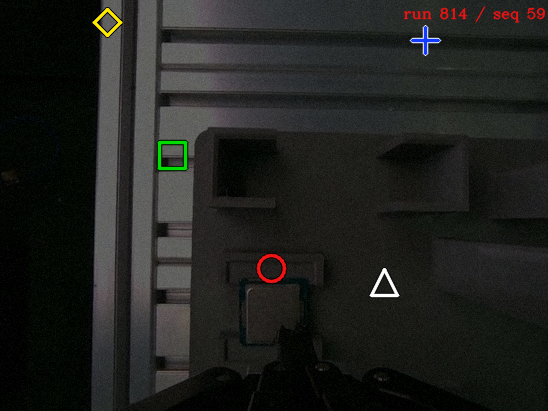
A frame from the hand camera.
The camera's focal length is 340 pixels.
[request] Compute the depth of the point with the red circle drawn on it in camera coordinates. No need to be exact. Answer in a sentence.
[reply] The depth of the point with the red circle drawn on it is 189 mm.
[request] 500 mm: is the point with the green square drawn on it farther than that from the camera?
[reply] No
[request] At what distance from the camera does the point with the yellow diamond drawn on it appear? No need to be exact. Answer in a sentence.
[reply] Looking through the camera, the point with the yellow diamond drawn on it is about 206 mm away.
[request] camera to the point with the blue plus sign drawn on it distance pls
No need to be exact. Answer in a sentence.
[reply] From where the picture was taken, the point with the blue plus sign drawn on it is about 213 mm away.
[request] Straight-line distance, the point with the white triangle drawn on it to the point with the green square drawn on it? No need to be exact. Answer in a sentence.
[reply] Measured point to point, the point with the white triangle drawn on it and the point with the green square drawn on it are 148 mm apart.
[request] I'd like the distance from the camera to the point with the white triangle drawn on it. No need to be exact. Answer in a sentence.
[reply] The distance between the lens and the point with the white triangle drawn on it is 199 mm.
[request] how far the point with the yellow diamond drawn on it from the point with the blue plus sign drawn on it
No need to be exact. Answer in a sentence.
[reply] The straight-line distance between the point with the yellow diamond drawn on it and the point with the blue plus sign drawn on it is 199 mm.
